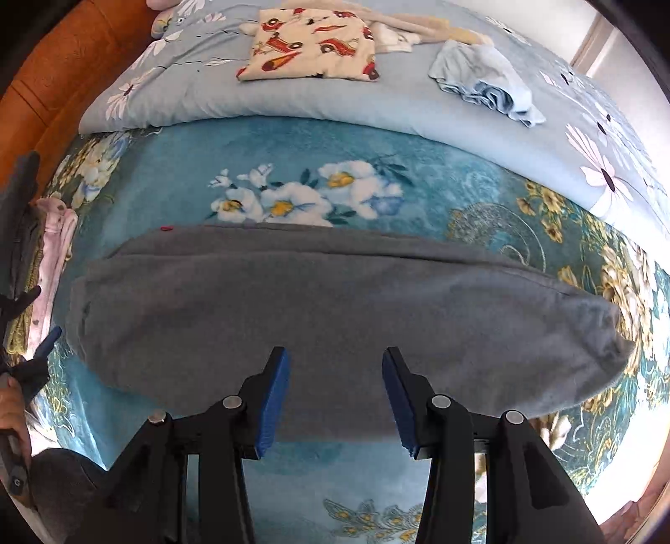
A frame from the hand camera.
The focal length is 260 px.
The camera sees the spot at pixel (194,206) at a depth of 29 cm.
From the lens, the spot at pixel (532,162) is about 25 cm away.
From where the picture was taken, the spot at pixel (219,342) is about 21 cm away.
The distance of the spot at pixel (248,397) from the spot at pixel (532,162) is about 41 cm.
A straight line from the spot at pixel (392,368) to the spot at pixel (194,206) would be 31 cm long.
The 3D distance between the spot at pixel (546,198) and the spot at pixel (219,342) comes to 46 cm.
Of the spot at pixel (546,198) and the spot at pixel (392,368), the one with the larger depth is the spot at pixel (546,198).
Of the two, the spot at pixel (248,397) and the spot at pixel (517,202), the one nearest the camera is the spot at pixel (248,397).
